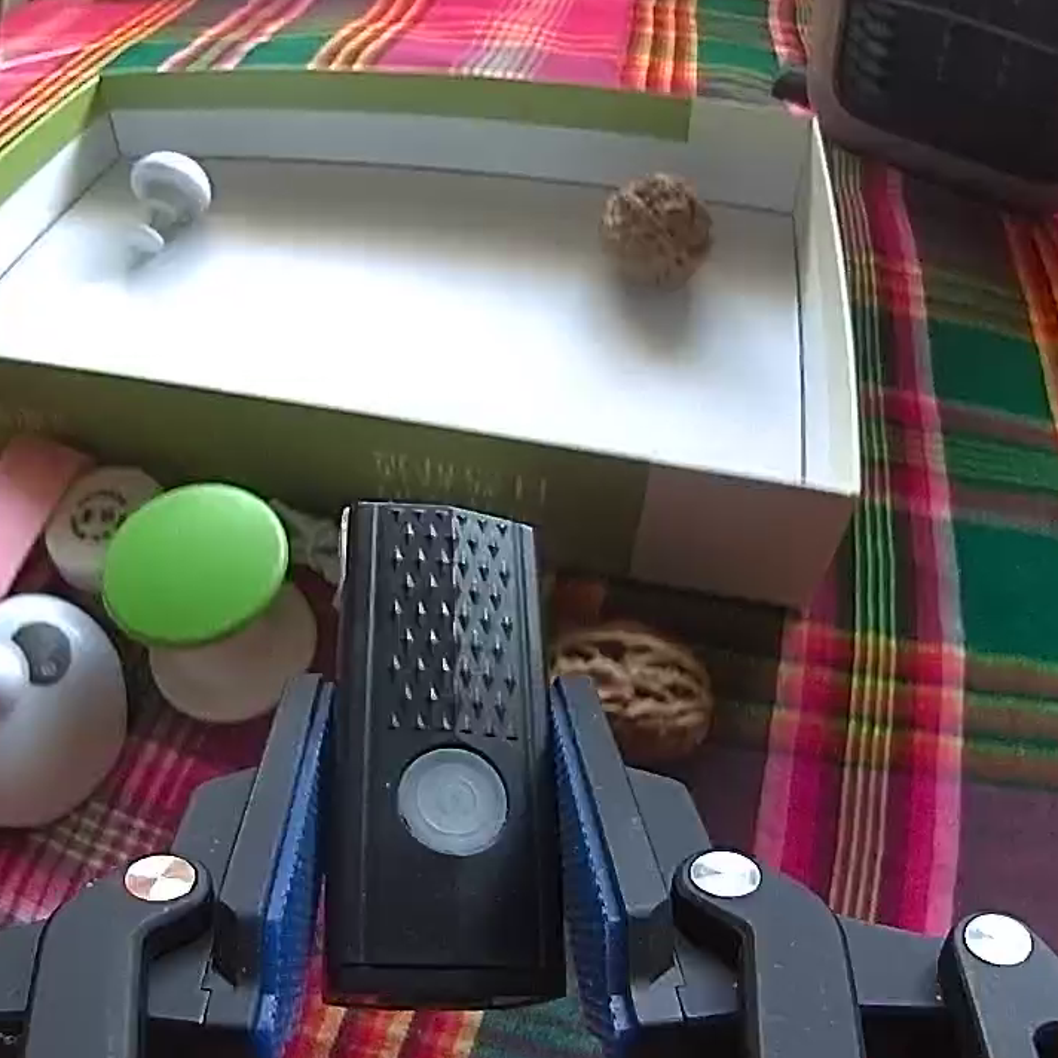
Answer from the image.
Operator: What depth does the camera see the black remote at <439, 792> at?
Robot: 102 mm.
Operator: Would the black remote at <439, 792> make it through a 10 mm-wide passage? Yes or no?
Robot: No.
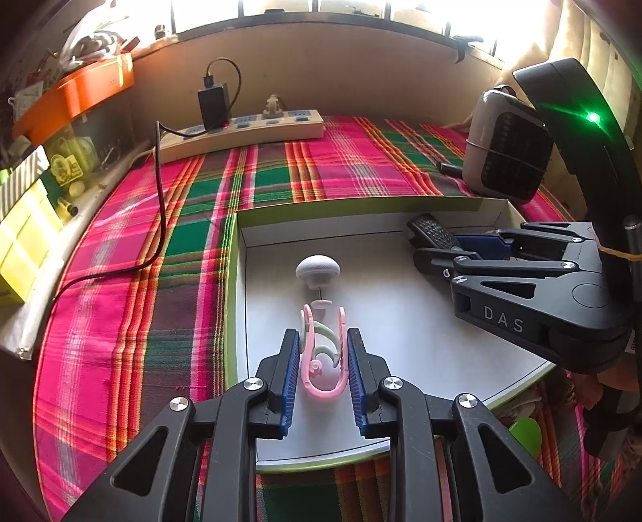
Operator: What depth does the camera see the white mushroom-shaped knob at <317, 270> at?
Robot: 139 mm.
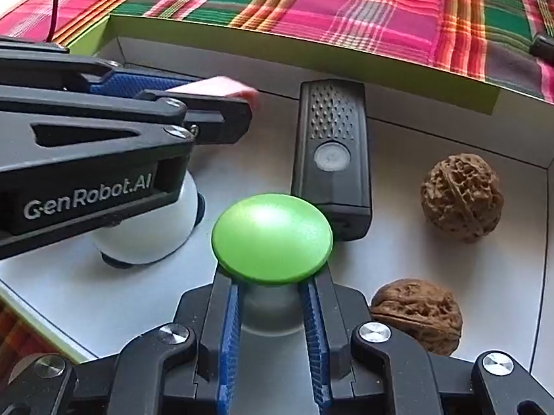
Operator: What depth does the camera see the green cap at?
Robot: 106 mm.
